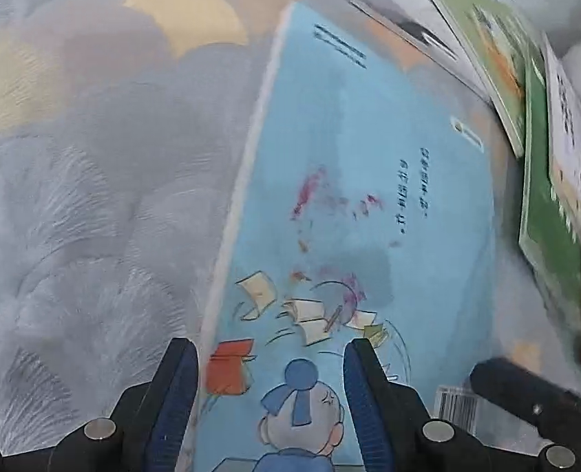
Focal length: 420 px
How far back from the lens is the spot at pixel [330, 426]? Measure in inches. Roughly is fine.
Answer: 6 in
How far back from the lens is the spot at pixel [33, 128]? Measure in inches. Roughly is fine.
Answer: 5 in
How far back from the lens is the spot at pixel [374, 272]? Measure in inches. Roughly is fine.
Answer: 7 in
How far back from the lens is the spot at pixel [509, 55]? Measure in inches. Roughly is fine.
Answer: 13 in
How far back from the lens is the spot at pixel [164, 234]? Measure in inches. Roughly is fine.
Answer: 5 in
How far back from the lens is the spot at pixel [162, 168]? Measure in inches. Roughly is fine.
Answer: 5 in
